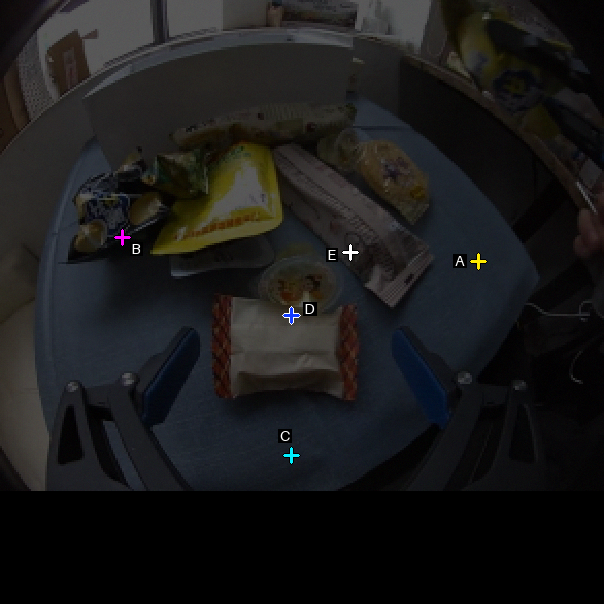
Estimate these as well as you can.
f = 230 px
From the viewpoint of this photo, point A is 0.18 m away.
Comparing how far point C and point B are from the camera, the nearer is point C.
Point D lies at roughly 0.13 m from the camera.
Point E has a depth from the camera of 0.16 m.
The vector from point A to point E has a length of 0.14 m.
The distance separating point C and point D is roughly 0.09 m.
